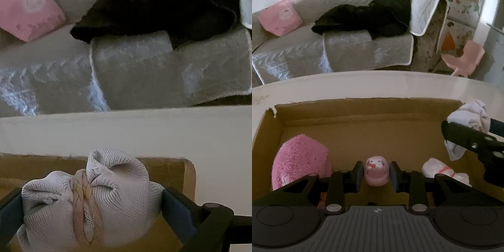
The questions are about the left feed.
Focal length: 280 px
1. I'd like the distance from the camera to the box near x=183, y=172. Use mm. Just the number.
208
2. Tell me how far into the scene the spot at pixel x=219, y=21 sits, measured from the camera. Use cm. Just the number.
86
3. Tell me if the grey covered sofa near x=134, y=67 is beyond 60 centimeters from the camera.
yes
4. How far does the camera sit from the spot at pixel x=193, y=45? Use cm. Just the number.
90
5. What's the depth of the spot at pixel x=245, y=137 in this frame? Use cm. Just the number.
30
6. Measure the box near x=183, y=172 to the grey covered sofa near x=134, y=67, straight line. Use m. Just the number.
0.80
